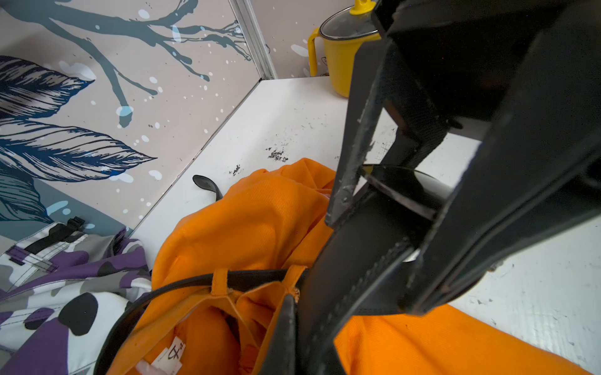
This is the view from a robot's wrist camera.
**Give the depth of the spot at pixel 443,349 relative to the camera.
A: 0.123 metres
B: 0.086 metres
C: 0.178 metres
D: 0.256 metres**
C: 0.178 metres

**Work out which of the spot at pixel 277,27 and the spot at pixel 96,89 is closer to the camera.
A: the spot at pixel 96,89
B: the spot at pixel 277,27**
A: the spot at pixel 96,89

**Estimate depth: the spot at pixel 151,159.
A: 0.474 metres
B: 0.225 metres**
A: 0.474 metres

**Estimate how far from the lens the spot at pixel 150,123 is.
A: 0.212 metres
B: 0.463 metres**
B: 0.463 metres

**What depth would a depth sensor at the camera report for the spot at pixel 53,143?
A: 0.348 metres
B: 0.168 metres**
A: 0.348 metres

